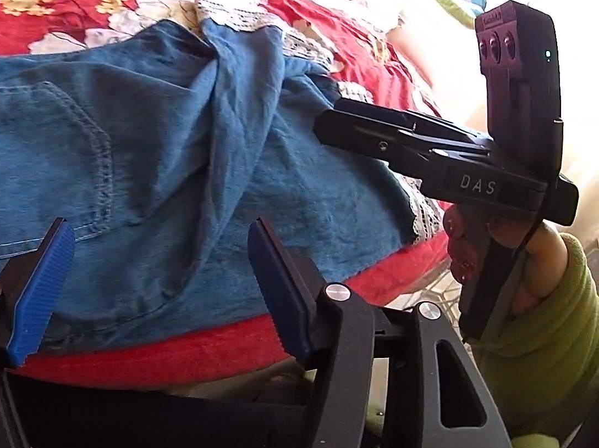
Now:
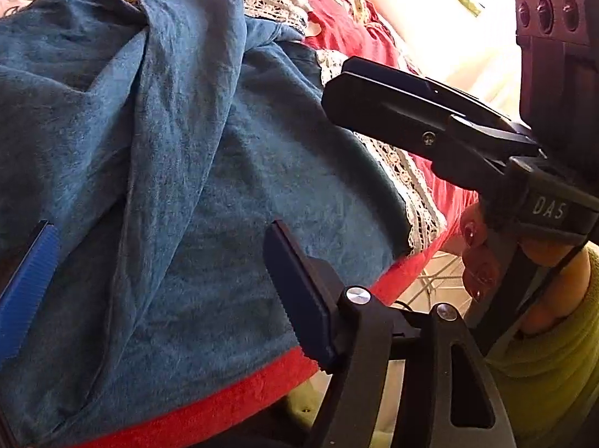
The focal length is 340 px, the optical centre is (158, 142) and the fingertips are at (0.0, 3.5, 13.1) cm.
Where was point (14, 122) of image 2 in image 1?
[144, 104]
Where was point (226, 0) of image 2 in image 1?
[269, 42]
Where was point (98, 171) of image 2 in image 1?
[191, 144]
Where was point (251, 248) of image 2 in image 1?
[290, 209]
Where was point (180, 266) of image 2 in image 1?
[240, 213]
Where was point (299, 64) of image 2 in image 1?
[324, 91]
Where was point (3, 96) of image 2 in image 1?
[136, 88]
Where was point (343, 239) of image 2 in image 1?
[357, 216]
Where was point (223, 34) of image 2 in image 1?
[268, 66]
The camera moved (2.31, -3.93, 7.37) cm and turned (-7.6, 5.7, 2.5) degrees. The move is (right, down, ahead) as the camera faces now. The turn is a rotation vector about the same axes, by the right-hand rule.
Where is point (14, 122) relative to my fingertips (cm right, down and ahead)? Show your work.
Same point in image 1: (144, 104)
Lens distortion: too large to triangulate
Estimated depth ≈ 11.6 cm
Right of the camera ≈ -5.3 cm
Down from the camera ≈ -0.7 cm
Offset = (right, down, depth) - fingertips = (-5.3, -0.7, 11.6) - (0.0, 3.5, 13.1) = (-5.3, -4.2, -1.5) cm
Would the fingertips close on that exact spot? no
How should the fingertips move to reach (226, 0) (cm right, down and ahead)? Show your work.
Same point in image 1: (269, 42)
Lens distortion: significant, but it mostly cancels in the depth
With the camera's turn undone = (269, 42) rotated by (7.6, -5.7, -2.5) degrees = (232, -10)
Parallax in y = -10 - 0 = -10 px
Pixels from centre = -10 - 142 = -152 px
Depth = (focal length * move down - pixels from centre * move ahead) / parallax = (340 * (-3.93) - (-152) * 7.37) / (-10) = (-1336.2 - (-1120.24)) / (-10) = -215.96 / (-10) = 21.6 cm
Right of the camera ≈ 4.6 cm
Down from the camera ≈ -9.7 cm
Offset = (right, down, depth) - fingertips = (4.6, -9.7, 21.6) - (0.0, 3.5, 13.1) = (4.6, -13.2, 8.5) cm
Would the fingertips close on that exact spot? no
